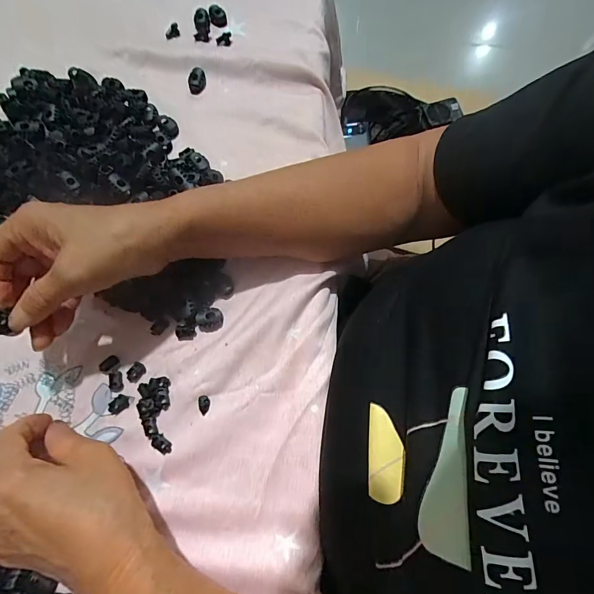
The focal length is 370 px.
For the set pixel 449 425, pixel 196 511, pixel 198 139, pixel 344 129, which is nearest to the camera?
pixel 449 425

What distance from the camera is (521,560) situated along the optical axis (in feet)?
0.488

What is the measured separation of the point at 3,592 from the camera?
0.841 feet

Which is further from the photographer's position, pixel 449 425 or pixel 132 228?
pixel 132 228

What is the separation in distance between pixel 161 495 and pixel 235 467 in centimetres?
5.8

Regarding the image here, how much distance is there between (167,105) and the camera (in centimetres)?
38.7

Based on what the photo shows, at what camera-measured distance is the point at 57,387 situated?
0.313 metres

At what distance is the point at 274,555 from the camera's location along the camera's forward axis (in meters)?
0.267

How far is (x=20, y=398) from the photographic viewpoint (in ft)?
1.018

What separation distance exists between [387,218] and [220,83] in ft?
0.807

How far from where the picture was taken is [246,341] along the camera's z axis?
1.026ft

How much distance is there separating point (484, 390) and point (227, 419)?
20.0 centimetres

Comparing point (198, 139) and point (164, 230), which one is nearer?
point (164, 230)

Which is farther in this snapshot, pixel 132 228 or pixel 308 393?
pixel 308 393

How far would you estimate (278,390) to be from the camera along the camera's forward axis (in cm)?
30.1

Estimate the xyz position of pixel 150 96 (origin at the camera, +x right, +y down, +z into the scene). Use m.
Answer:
(-0.155, -0.211, 0.392)

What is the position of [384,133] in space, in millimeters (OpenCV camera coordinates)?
(149, -276, 629)

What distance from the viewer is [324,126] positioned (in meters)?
0.385

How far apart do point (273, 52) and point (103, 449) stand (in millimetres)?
410

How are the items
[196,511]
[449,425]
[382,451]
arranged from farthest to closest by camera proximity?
[196,511] > [382,451] > [449,425]

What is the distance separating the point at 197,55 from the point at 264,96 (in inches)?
3.45

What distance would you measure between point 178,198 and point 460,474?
24.9cm

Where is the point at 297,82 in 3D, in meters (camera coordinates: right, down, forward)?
(0.000, -0.222, 0.385)
